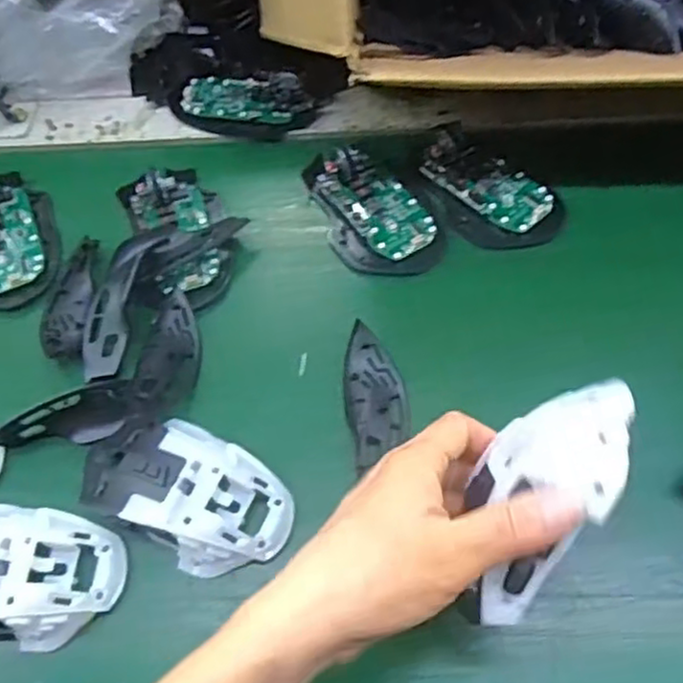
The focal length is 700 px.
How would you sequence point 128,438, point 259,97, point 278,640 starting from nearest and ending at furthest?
1. point 278,640
2. point 128,438
3. point 259,97

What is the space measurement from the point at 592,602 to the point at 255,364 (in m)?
0.226

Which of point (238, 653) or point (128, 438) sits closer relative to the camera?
point (238, 653)

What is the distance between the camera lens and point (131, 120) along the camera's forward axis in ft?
1.777

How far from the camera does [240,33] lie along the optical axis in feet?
1.883

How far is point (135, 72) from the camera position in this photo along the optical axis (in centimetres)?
56.3

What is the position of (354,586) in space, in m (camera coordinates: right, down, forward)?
(0.005, 0.090, 0.257)

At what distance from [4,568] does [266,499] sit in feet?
0.430

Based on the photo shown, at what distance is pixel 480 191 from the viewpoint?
1.548 feet

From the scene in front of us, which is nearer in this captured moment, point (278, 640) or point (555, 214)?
point (278, 640)

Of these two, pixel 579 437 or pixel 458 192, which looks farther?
pixel 458 192

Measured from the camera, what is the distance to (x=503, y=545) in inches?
10.05

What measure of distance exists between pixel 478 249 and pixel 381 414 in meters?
0.139

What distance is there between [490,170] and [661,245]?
12.2cm

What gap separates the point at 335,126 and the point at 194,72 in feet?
0.412

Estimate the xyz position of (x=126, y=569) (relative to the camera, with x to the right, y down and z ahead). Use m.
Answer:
(-0.112, 0.119, 0.367)

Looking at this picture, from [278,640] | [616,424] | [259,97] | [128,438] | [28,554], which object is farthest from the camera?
[259,97]

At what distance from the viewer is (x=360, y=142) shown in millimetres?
509

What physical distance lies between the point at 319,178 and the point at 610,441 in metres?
0.290

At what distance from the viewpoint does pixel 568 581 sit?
0.351m

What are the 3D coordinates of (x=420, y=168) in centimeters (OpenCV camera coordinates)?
(5.5, -12.1, 48.8)

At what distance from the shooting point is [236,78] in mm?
543

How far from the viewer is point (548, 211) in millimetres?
461
